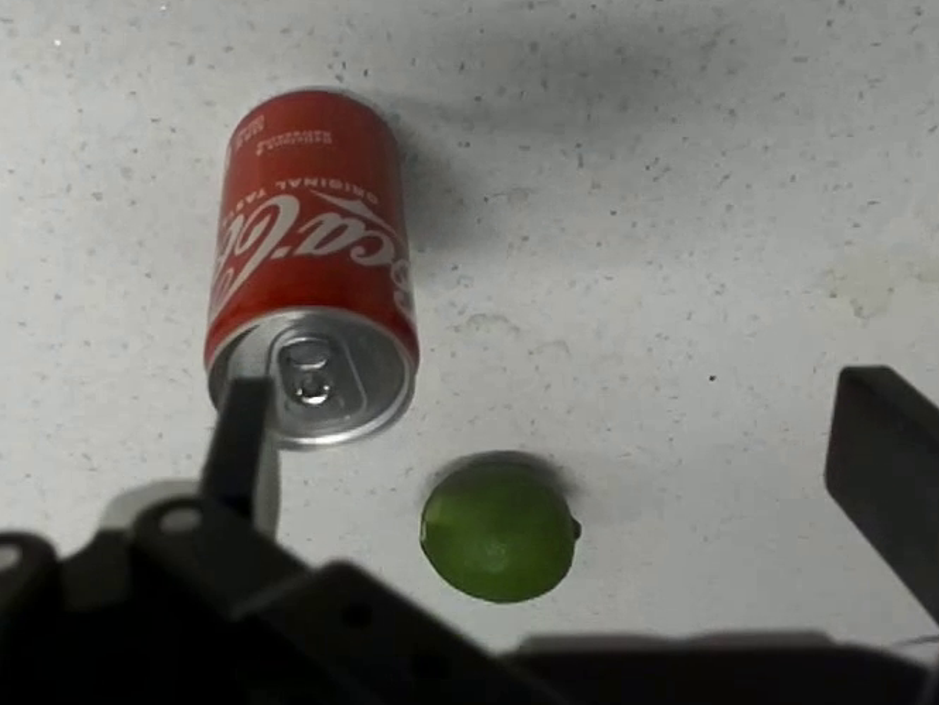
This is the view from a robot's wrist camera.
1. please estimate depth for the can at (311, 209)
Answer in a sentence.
The depth of the can at (311, 209) is 28.0 centimetres.
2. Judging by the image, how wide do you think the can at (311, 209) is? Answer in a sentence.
Width-wise, the can at (311, 209) comes in at 5.3 centimetres.
